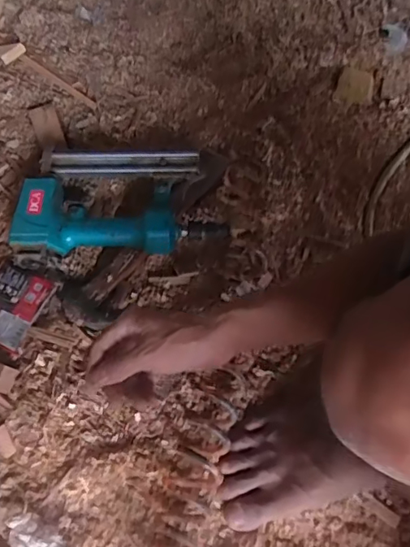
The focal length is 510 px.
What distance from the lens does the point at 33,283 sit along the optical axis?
23.31 inches

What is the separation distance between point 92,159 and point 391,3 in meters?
0.593

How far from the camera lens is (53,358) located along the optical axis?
569 millimetres

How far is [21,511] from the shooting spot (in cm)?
50.0

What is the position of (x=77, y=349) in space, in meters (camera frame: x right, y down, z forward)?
(-0.150, 0.086, 0.586)

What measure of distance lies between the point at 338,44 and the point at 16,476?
2.503 feet

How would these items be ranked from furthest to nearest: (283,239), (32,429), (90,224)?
(283,239), (90,224), (32,429)

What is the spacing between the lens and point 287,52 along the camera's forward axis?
81.0 cm

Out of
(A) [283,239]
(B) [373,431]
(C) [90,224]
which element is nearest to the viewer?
(B) [373,431]

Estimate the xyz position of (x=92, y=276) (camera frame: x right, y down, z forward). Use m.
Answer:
(-0.141, 0.003, 0.615)

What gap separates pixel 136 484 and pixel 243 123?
49.4 cm

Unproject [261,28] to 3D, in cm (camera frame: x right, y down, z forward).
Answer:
(9.2, -41.0, 83.3)

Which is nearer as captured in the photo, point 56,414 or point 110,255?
point 56,414

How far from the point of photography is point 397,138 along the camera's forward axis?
29.99 inches

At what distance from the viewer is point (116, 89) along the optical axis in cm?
74.6

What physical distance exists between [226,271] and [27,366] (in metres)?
0.262

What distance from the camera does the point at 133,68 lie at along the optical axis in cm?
77.2

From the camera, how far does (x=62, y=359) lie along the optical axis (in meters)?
0.572

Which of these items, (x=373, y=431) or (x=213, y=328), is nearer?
(x=373, y=431)

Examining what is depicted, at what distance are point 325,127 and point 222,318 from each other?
43.6 centimetres

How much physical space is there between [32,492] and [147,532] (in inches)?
4.69

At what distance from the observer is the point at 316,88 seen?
780 millimetres

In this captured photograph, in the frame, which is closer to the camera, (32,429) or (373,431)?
(373,431)
